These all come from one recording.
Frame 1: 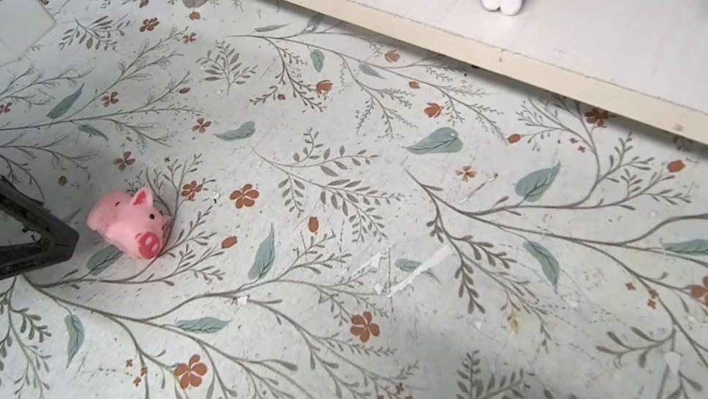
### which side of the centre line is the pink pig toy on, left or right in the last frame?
left

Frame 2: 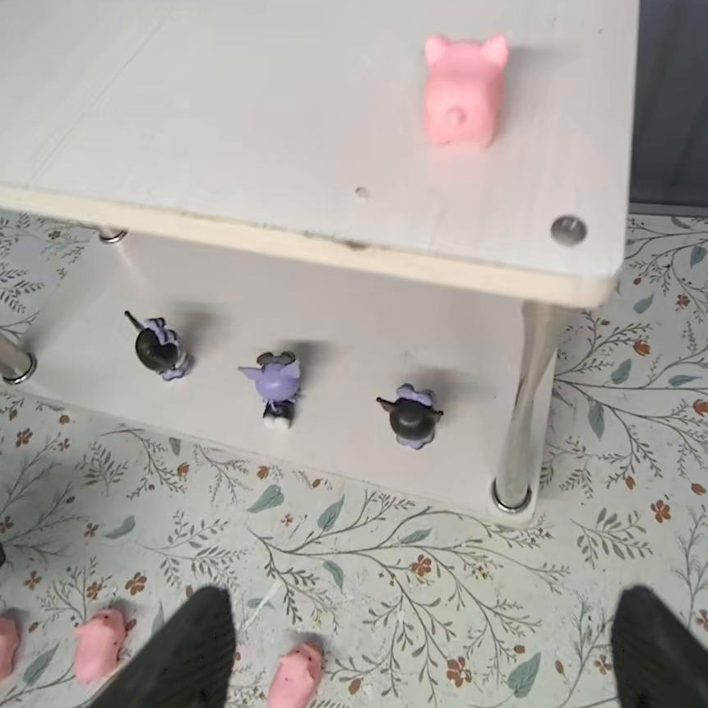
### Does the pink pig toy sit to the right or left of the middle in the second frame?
left

